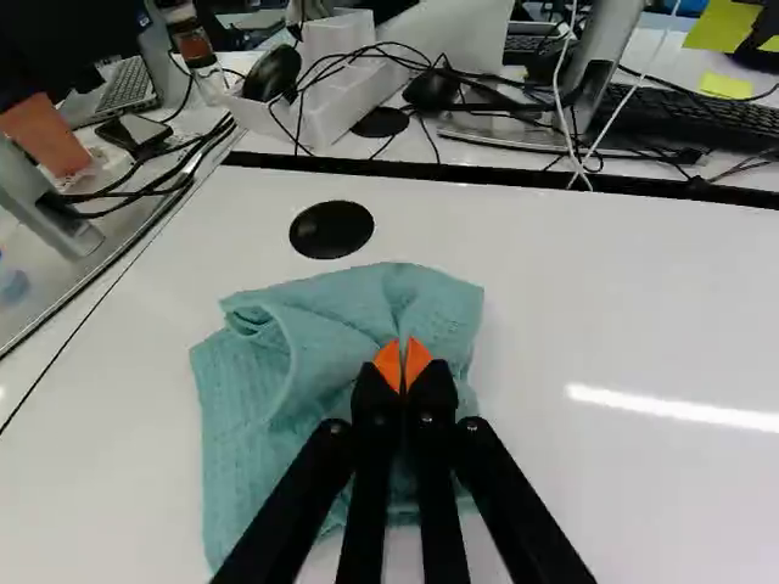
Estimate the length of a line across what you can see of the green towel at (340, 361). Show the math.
Physical size ≈ 21.3 cm
Opposite edges: (202, 445), (469, 284)
Size in the image = √((469 - 202)² + (445 - 284)²) = 312 px
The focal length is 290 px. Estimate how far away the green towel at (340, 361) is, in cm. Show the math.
Depth = focal length × physical size / size in the image = 290 × 21.3 / 312 = 19.8 cm
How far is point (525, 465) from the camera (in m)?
0.178
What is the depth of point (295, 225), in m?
0.303
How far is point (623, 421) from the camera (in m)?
0.190
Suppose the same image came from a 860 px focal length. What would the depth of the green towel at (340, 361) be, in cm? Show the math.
Depth = focal length × physical size / size in the image = 860 × 21.3 / 312 = 58.7 cm
